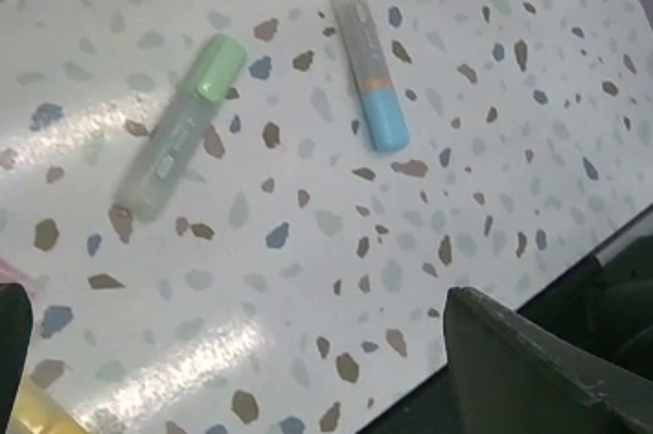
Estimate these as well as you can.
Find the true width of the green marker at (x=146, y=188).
25 millimetres
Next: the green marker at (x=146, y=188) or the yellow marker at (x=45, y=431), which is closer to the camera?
the yellow marker
